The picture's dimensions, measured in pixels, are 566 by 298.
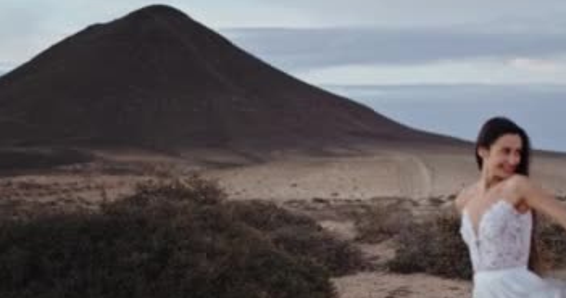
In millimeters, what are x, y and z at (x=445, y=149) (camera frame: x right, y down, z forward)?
(12929, 22, 79502)

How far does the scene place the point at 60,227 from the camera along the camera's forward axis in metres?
8.84

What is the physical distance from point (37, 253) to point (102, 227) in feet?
2.02

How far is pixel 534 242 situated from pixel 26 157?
51702mm

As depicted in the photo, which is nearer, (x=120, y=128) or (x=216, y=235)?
(x=216, y=235)

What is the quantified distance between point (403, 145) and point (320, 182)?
39.5 metres

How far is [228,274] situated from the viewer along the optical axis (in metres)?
8.26

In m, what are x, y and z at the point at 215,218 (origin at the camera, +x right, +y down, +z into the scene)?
(-0.66, 0.68, 9.64)

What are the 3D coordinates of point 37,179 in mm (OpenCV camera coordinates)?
(-9872, 1225, 39177)

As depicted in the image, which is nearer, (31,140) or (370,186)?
(370,186)

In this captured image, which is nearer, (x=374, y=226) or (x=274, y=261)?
(x=274, y=261)

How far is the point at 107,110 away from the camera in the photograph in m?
77.6

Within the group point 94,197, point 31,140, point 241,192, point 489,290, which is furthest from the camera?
point 31,140

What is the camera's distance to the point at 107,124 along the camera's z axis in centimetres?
7511

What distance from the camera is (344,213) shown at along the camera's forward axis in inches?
869

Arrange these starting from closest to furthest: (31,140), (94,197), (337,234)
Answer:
(337,234) → (94,197) → (31,140)

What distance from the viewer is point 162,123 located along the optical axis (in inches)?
3022

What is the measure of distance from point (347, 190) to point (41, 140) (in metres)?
37.1

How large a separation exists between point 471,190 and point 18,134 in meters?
67.6

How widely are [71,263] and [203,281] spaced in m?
1.20

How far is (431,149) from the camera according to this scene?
7797 centimetres

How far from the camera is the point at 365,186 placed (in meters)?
39.0

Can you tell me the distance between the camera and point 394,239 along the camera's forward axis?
14.3 metres
